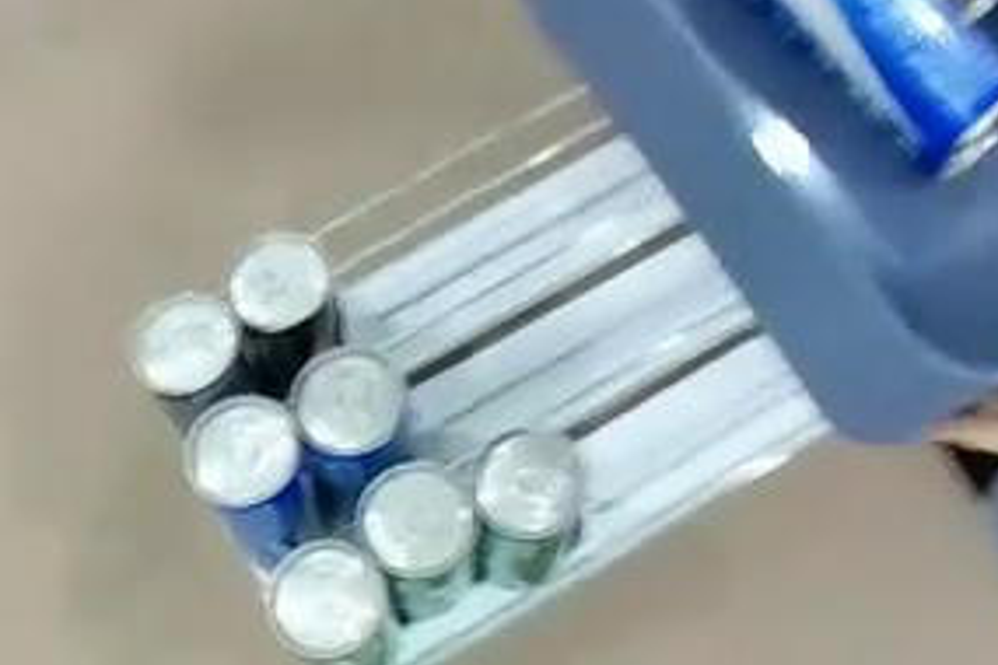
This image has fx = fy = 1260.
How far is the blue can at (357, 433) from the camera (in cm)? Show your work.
Real size ≈ 4.5 cm
Endpoints: (305, 446), (404, 422)
Size in pixels = √((404 - 305)² + (446 - 422)²) = 102 px
Depth = focal length · real size / size in pixels = 1260 · 4.5 / 102 = 55.6 cm
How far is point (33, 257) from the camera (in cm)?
76.2
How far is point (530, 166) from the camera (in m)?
0.745
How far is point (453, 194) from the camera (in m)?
0.745
